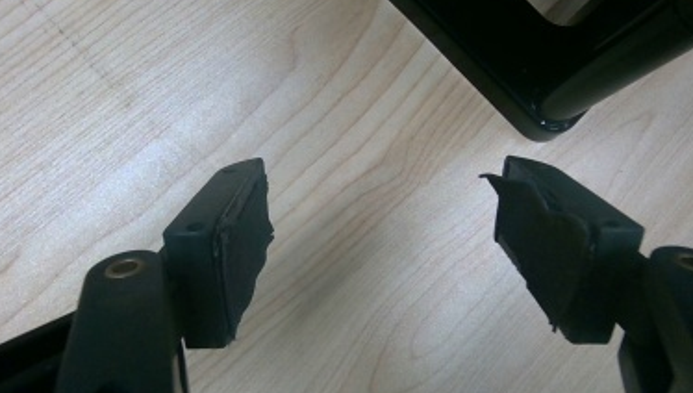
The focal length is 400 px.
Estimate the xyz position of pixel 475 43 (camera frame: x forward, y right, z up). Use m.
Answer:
(0.166, 0.054, 0.064)

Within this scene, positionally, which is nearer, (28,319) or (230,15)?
(28,319)

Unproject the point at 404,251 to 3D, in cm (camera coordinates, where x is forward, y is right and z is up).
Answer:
(16.2, 2.4, -2.2)

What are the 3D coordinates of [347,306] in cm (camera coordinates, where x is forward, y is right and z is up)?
(15.7, 0.0, -4.3)

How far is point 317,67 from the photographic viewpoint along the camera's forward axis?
17.1cm

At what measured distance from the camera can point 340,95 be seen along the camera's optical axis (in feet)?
0.556

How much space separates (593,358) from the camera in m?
0.160

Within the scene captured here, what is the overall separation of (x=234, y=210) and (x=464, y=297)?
111 millimetres

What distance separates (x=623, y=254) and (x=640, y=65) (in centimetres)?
7.9

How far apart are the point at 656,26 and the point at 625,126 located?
0.086 metres

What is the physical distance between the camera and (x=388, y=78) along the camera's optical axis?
172 mm

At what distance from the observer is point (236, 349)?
0.151 m

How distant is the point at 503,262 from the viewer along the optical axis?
164 mm

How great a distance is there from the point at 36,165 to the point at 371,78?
0.448 feet

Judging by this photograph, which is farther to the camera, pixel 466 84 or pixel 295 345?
pixel 466 84

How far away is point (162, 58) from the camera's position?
0.166 metres

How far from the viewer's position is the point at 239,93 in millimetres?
166

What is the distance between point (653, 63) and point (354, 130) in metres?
0.102

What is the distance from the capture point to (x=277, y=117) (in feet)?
0.545

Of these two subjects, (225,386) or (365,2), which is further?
(365,2)

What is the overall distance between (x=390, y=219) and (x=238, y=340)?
0.074 metres
